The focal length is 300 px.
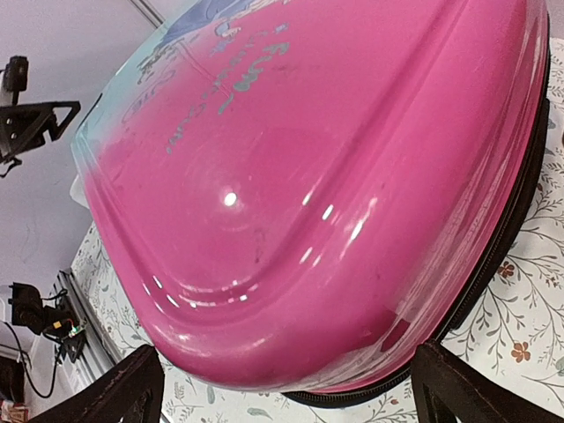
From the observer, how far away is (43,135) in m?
0.347

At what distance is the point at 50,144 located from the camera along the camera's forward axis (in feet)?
1.896

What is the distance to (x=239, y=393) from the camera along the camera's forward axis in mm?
284

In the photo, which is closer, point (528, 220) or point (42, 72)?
point (528, 220)

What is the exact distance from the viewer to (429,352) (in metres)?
0.083

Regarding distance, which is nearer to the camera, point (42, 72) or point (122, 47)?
point (42, 72)

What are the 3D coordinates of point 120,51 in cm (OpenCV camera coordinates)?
(-44.3, -43.0, 65.4)

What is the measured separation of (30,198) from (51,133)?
352 millimetres

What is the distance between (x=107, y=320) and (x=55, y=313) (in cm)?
16.1

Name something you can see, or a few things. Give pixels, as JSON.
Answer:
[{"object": "pink shell", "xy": [308, 220]}]

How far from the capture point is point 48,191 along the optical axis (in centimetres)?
59.9

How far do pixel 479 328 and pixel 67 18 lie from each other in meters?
0.966

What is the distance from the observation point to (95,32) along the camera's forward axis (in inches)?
22.84

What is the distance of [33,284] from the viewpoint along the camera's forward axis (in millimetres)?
603

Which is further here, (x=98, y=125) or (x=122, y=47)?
(x=122, y=47)

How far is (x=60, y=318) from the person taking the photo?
479 millimetres

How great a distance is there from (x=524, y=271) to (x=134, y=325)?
513 millimetres

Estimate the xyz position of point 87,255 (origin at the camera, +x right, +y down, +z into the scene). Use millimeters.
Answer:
(-463, 106, 601)
